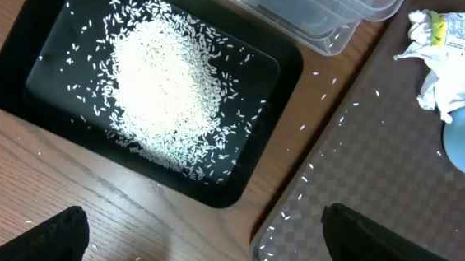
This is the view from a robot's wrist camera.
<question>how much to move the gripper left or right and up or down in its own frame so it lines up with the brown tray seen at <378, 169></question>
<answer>right 212 millimetres and down 117 millimetres</answer>
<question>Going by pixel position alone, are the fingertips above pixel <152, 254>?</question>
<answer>yes</answer>
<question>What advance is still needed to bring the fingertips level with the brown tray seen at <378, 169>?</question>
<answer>194 millimetres</answer>
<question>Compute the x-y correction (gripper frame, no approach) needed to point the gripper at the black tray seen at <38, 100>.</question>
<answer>left 180 millimetres and down 31 millimetres</answer>
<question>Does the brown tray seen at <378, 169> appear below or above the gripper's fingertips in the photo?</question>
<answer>above</answer>
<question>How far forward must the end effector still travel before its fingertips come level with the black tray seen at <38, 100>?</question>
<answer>201 millimetres</answer>
